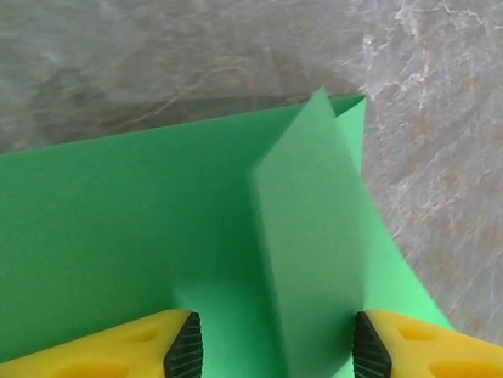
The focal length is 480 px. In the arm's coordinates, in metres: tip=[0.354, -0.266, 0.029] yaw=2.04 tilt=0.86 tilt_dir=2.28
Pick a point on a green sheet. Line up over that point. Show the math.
Green sheet: pixel (241, 219)
Going straight down, the gripper lands at: (277, 331)
Gap right in the image: about 0.000 m
Gap up in the image: about 0.021 m
Image right, in the arm's axes = (cos(yaw), sin(yaw)) = (cos(2.04), sin(2.04)) = (-0.452, 0.892)
Image up, in the arm's axes = (-sin(yaw), cos(yaw)) = (-0.892, -0.452)
Move = gap right * image right + gap up * image up = 0.000 * (-0.452, 0.892) + 0.021 * (-0.892, -0.452) = (-0.019, -0.009) m
New position = tip + move = (0.354, -0.266) + (-0.019, -0.009) = (0.335, -0.275) m
Length of the move = sqrt((-0.019)^2 + (-0.009)^2) = 0.021 m
Lined up to begin with (within 0.02 m)? 0.021 >= 0.02, so no
